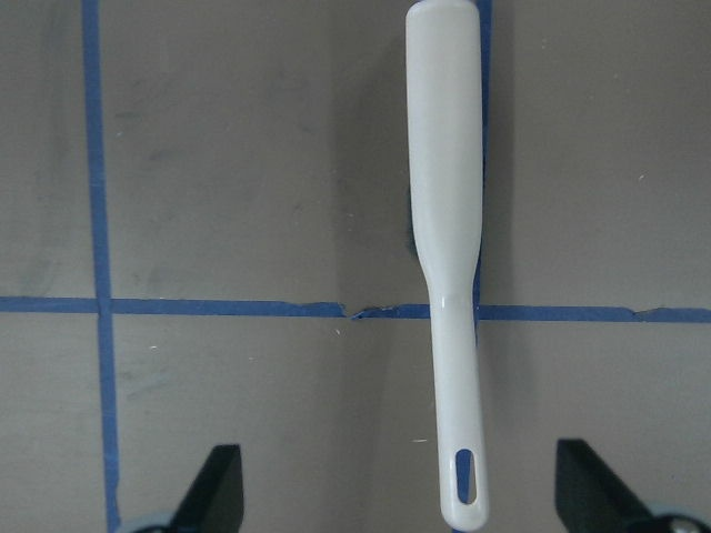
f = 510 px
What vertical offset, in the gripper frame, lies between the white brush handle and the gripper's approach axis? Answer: 6.7 inches up
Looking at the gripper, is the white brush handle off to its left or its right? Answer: Right
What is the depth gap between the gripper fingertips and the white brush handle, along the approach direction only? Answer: About 4.6 inches
